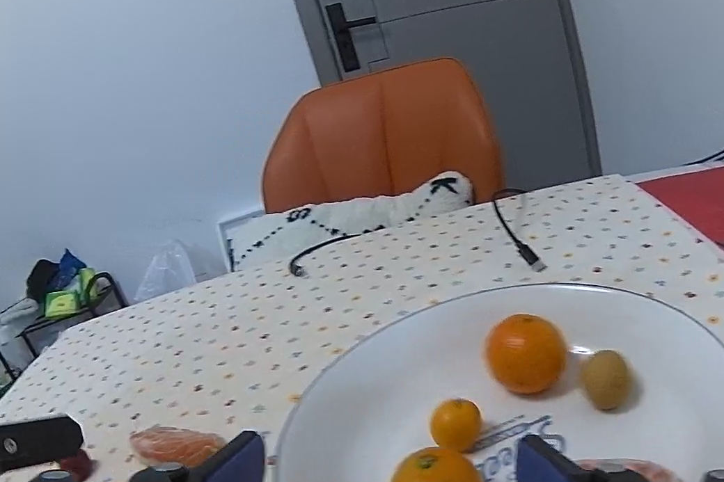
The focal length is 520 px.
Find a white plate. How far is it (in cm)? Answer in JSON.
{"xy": [688, 418], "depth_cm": 19.6}
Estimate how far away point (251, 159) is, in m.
1.674
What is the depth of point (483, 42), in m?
1.511
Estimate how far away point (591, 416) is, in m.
0.232
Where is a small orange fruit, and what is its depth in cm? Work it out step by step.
Position in the image: (456, 421)
Opposite edges: (431, 417), (480, 429)
Span in the image = √((480 - 431)² + (429 - 417)²) = 50 px
Real span ≈ 2.3 cm
Distance from the camera = focal length · real span / span in the image = 520 · 2.3 / 50 = 23.9 cm
